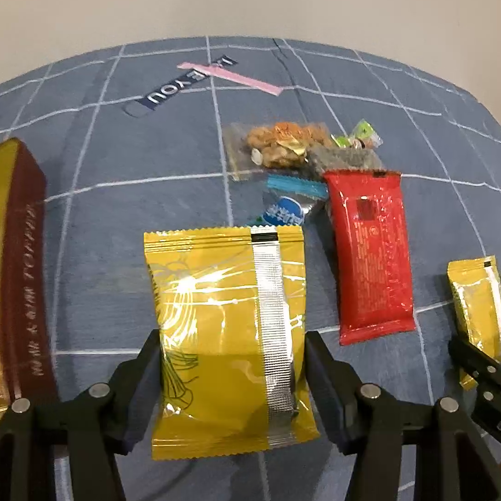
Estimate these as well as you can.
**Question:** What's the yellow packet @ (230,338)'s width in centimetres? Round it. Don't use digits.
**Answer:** Five centimetres.

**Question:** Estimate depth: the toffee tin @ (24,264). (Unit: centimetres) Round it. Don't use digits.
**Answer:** Fourteen centimetres.

